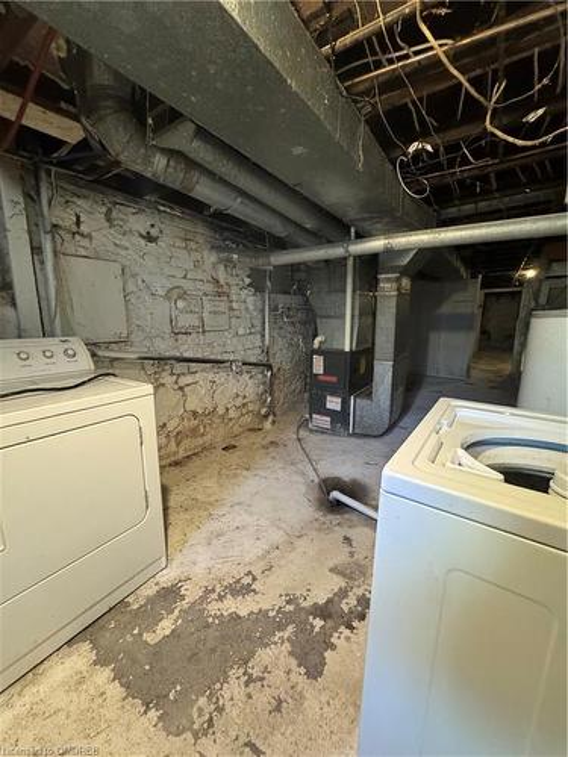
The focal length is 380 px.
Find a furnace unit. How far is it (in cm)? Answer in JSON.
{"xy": [337, 388], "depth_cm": 359.0}
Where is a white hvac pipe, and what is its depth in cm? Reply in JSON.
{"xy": [349, 305], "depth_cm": 341.9}
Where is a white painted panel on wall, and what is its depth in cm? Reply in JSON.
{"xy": [94, 299], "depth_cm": 249.5}
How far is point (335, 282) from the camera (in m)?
3.680
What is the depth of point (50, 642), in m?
1.623
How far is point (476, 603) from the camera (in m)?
1.074
